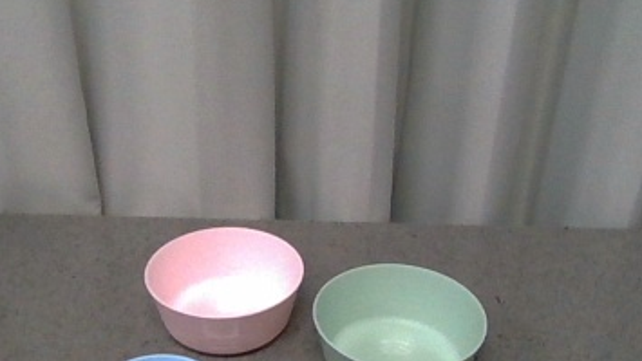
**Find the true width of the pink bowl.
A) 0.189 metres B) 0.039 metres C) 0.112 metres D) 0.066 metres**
C)

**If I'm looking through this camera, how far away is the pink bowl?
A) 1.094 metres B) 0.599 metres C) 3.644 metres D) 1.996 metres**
B)

